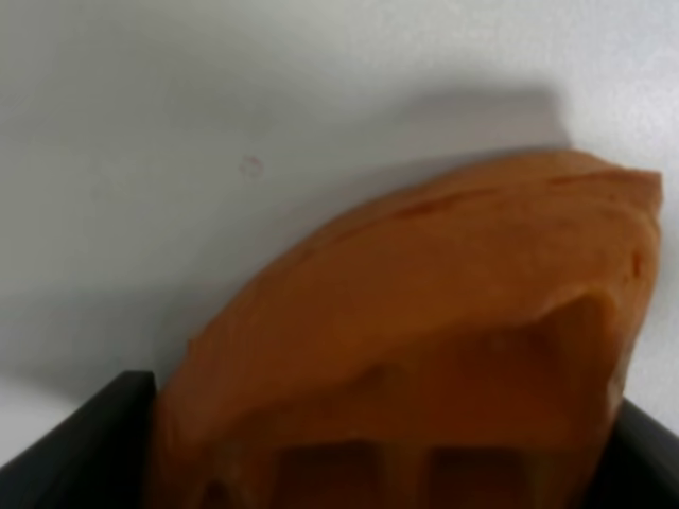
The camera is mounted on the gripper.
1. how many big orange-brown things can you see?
just one
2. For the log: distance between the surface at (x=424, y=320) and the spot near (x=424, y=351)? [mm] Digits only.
4
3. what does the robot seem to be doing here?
holding something up close
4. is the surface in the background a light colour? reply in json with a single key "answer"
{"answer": "yes"}
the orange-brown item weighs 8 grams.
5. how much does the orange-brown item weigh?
it weighs 8 grams.
